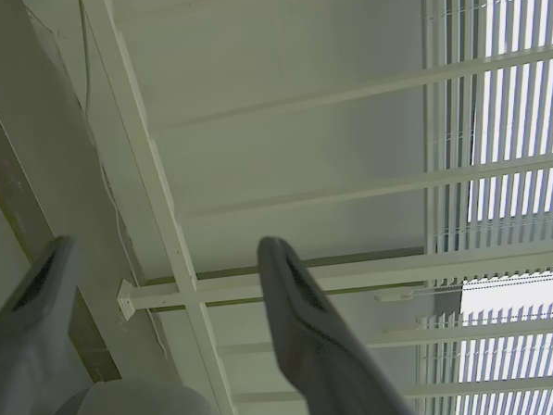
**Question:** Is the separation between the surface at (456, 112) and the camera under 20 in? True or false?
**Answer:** False

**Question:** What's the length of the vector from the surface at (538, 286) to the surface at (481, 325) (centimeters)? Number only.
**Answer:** 13.8

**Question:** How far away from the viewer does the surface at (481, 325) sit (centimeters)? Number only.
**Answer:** 113.8

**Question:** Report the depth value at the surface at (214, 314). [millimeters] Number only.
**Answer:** 1272

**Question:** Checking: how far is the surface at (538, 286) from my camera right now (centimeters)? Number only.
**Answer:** 110.1

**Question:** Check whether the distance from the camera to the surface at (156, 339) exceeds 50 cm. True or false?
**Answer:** True

